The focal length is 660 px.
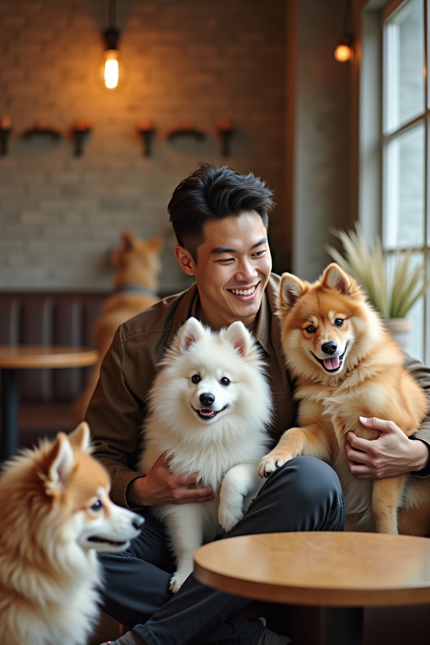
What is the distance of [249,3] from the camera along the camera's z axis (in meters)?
5.35

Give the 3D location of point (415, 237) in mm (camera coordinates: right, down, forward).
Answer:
(1034, -439, 3422)

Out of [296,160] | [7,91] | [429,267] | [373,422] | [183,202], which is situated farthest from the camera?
[7,91]

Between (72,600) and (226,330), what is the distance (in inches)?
31.4

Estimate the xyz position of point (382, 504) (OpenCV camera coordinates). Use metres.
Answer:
(0.42, 0.46, 1.68)

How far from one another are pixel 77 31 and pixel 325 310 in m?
4.44

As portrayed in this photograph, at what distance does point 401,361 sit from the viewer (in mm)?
1857

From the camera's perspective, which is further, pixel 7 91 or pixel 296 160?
pixel 7 91

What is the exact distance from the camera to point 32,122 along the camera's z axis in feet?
17.6

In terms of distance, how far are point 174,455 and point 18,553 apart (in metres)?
0.55

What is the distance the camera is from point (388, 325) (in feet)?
9.41

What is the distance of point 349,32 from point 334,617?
3789 millimetres

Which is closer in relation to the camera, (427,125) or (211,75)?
(427,125)

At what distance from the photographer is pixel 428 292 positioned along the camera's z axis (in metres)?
3.14

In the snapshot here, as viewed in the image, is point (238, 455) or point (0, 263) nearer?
point (238, 455)

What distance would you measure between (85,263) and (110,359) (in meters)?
3.50

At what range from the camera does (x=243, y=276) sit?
1920 mm

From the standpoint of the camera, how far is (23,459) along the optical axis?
1390mm

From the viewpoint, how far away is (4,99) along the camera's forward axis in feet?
17.6

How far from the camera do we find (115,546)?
4.48ft

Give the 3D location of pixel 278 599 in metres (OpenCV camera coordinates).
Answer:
(0.10, 0.45, 1.08)

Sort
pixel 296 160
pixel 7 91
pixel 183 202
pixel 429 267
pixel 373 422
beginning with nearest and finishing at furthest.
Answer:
pixel 373 422 < pixel 183 202 < pixel 429 267 < pixel 296 160 < pixel 7 91

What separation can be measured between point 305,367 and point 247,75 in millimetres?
4146
